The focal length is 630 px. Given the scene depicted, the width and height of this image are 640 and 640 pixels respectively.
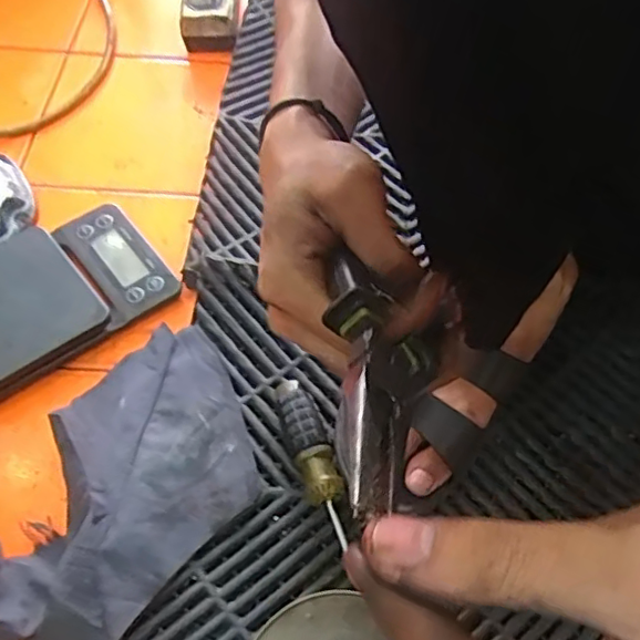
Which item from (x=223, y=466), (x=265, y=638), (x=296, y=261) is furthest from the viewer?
(x=223, y=466)

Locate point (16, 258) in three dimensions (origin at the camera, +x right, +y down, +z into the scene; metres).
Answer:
(-0.264, -0.049, 0.598)

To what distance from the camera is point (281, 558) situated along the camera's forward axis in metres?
0.45

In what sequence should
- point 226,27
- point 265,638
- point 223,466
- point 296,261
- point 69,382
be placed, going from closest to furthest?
point 296,261 < point 265,638 < point 223,466 < point 69,382 < point 226,27

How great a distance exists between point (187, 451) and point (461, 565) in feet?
1.26

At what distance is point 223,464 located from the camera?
48.5 cm

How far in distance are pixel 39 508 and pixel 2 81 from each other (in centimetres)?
56.7

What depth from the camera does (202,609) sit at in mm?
430

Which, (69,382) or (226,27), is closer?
(69,382)

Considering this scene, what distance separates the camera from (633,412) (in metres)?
0.49

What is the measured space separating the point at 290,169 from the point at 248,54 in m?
0.50

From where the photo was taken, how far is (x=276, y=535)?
0.46 metres

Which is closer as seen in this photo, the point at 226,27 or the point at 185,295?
the point at 185,295

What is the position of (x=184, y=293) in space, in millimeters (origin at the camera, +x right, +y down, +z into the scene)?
(-117, -19, 581)

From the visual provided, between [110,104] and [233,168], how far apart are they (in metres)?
0.17

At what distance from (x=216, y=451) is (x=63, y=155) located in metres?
0.37

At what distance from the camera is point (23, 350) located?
521mm

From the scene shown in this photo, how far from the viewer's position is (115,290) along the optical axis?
1.883 ft

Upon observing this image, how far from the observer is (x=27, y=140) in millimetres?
696

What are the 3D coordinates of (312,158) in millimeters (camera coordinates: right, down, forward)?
(-2, -70, 297)

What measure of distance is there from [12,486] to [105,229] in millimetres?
245

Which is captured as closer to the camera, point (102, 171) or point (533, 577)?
point (533, 577)

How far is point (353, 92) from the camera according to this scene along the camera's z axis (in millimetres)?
379
